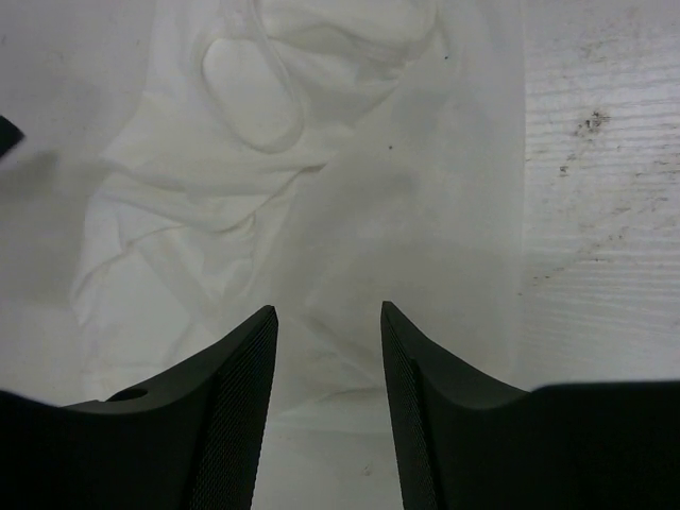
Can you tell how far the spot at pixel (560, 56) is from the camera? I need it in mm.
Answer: ~148 millimetres
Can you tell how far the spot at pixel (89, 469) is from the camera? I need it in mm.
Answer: ~48 millimetres
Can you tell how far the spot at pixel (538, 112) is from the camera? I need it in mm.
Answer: ~153 millimetres
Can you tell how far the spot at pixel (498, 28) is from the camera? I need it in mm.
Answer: ~155 millimetres
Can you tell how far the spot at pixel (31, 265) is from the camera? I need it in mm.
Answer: ~271 millimetres
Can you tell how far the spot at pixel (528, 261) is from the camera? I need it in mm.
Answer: ~159 millimetres
